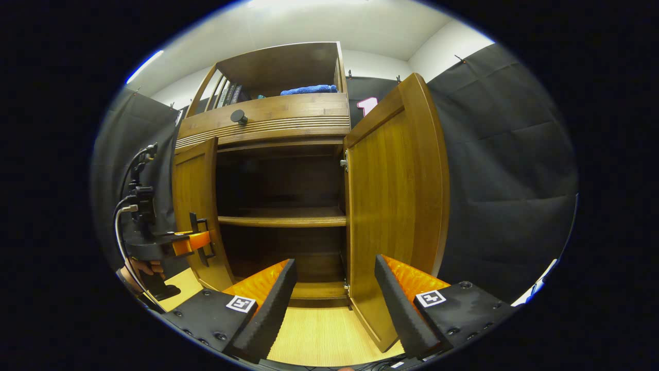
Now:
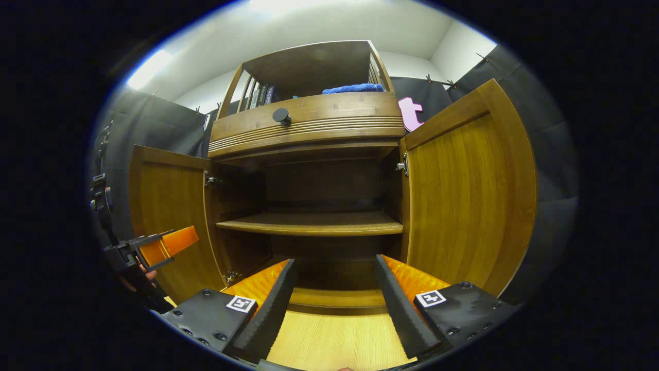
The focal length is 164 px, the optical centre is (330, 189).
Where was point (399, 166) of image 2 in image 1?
[342, 162]
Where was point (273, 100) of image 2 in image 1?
[239, 99]
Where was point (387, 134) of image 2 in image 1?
[332, 132]
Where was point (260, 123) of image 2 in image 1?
[221, 123]
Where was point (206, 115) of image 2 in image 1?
[179, 111]
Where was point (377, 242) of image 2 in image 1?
[335, 236]
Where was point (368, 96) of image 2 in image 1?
[320, 97]
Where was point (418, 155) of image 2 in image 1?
[355, 152]
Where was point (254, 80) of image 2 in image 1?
[225, 79]
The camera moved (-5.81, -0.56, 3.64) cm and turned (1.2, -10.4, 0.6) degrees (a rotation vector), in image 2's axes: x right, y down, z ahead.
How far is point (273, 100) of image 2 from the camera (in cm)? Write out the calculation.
In image 1: (239, 99)
Lens distortion: too large to triangulate
Estimated depth ≈ 63.3 cm
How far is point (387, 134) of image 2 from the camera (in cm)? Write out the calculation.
In image 1: (332, 132)
Lens distortion: too large to triangulate
Estimated depth ≈ 34.4 cm
